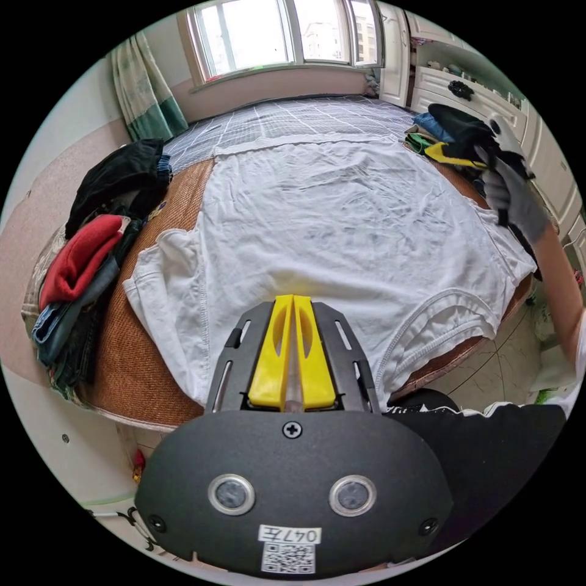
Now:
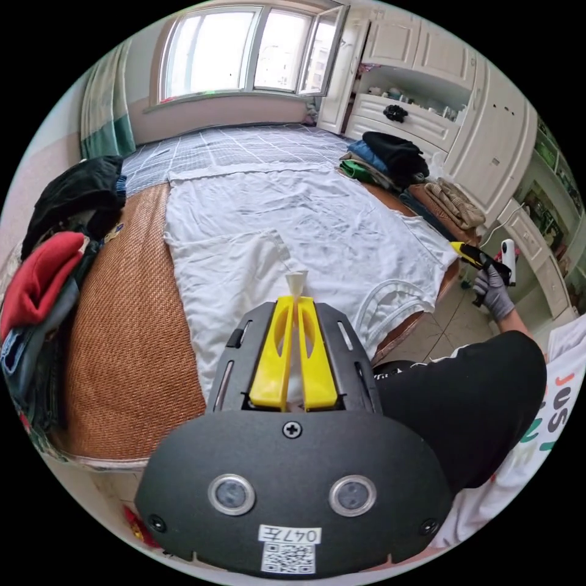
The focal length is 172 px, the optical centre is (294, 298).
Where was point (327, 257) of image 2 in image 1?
[375, 248]
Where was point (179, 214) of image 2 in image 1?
[217, 191]
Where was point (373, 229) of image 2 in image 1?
[441, 217]
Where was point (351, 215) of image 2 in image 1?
[416, 197]
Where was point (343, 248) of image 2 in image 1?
[399, 239]
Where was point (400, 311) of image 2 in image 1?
[453, 333]
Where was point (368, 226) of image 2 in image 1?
[434, 213]
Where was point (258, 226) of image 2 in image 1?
[298, 204]
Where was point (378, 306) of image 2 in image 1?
[428, 323]
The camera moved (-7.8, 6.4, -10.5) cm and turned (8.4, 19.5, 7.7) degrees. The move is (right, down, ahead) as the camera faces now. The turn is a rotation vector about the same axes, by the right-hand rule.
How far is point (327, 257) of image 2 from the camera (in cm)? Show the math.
Match in image 1: (375, 248)
Lens distortion: too large to triangulate
Depth by eye: about 68.6 cm
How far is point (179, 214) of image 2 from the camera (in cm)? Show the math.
Match in image 1: (217, 191)
Lens distortion: too large to triangulate
Depth by eye: about 69.5 cm
